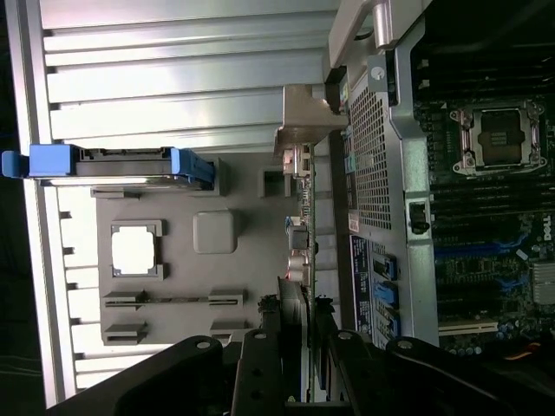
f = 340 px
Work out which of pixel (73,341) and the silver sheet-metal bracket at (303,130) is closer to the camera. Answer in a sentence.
From the camera's viewpoint, the closer of pixel (73,341) and the silver sheet-metal bracket at (303,130) is the silver sheet-metal bracket at (303,130).
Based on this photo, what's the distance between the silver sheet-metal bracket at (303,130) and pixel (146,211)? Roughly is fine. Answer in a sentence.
The direct distance between the silver sheet-metal bracket at (303,130) and pixel (146,211) works out to 11 inches.
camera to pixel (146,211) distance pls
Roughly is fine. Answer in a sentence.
The camera's distance to pixel (146,211) comes out to 15 inches.
